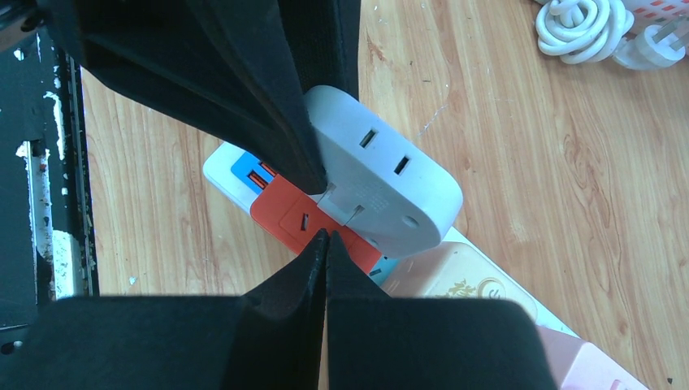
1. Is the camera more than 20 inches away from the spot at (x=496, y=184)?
No.
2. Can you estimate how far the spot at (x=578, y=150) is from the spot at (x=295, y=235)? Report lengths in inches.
10.4 inches.
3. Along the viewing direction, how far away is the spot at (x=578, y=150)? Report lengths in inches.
11.4 inches.
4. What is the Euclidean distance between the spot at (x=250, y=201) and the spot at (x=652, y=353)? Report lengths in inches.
13.2 inches.
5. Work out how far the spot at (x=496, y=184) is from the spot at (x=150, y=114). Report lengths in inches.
10.1 inches.
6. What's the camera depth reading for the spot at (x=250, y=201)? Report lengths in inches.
8.0 inches.
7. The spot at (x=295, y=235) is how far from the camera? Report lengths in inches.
6.0 inches.
